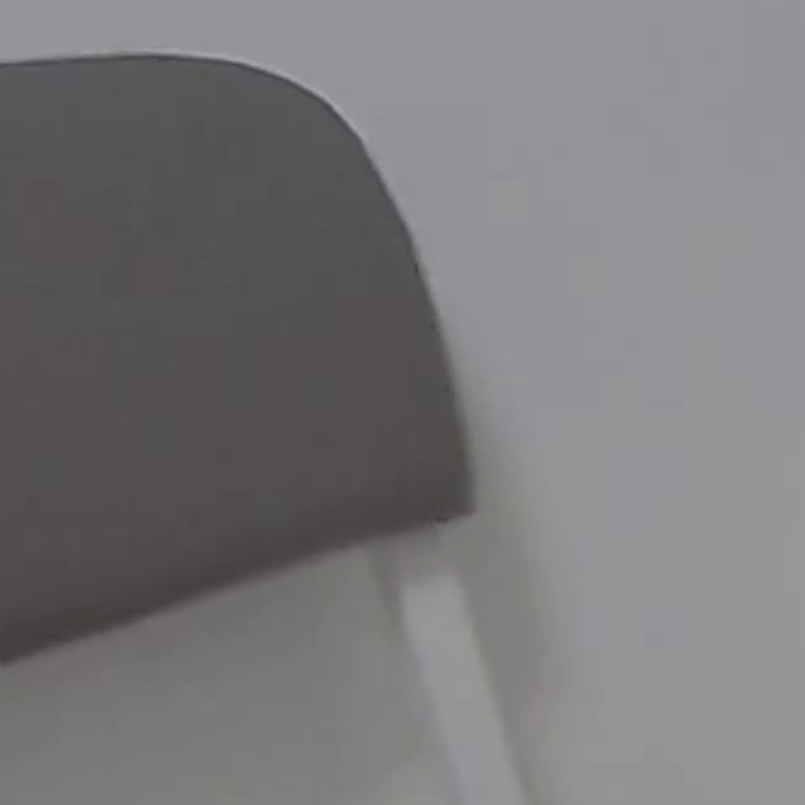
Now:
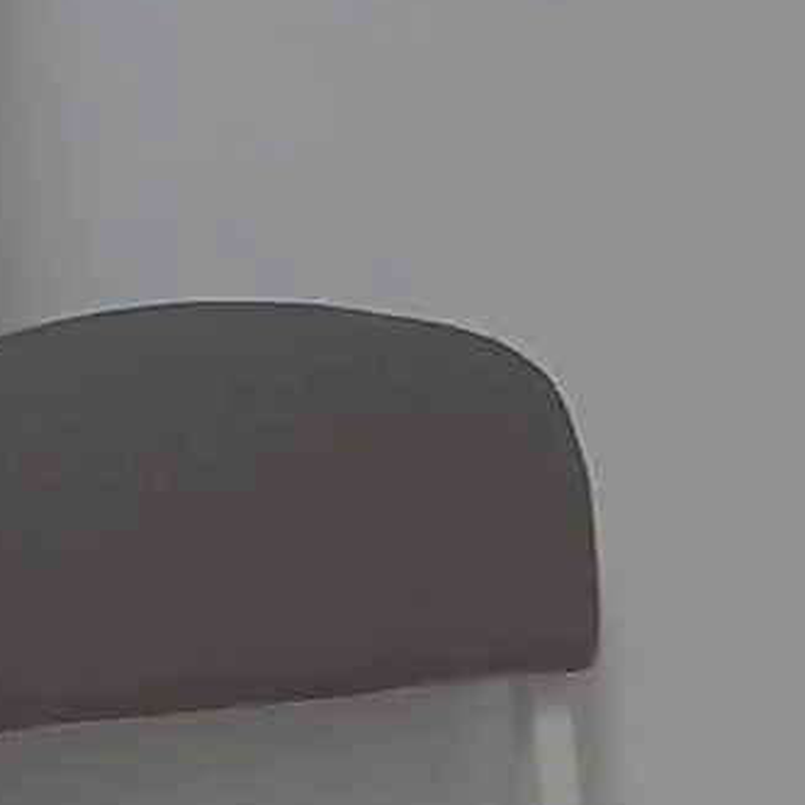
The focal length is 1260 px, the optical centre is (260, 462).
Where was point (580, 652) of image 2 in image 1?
[446, 494]
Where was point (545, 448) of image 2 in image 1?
[332, 214]
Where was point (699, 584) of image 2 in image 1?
[625, 354]
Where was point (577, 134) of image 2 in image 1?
out of view
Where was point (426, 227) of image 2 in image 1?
out of view
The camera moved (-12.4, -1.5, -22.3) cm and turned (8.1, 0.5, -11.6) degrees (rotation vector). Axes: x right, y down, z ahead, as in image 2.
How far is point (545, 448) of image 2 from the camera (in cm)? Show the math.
Match in image 1: (332, 214)
Lens distortion: small
Without the rotation = (332, 214) rotated by (-8.1, -0.5, 11.6) degrees = (350, 412)
Disparity in x = 350 − 545 = -195 px
Pixels from centre = 350 − 260 = 90 px
Depth = (focal length × move right − pixels from centre × move ahead) ÷ disparity = (1260 × (-12.4) − 90 × (-22.3)) ÷ (-195) = (-15624 − (-2007)) ÷ (-195) = -13617 ÷ (-195) = 69.8 cm
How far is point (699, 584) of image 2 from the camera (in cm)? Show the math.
Match in image 1: (625, 354)
Lens distortion: too large to triangulate
Depth ≈ 80.4 cm
